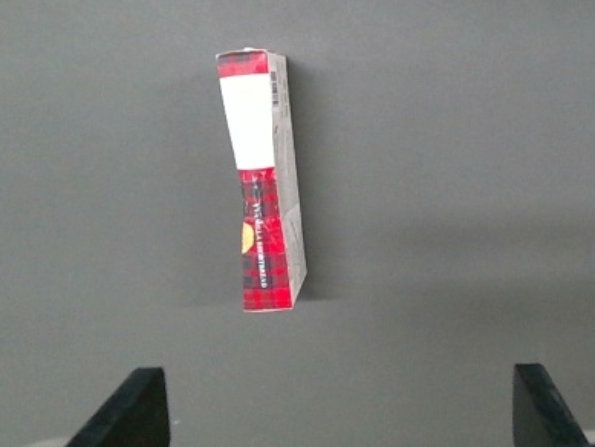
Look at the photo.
Query: What depth does the camera see the point at (273, 49) at in m?
Result: 0.524 m
Query: What depth does the camera see the point at (522, 75) at in m?
Result: 0.491 m
Query: What depth does the camera see the point at (300, 167) at in m?
Result: 0.540 m
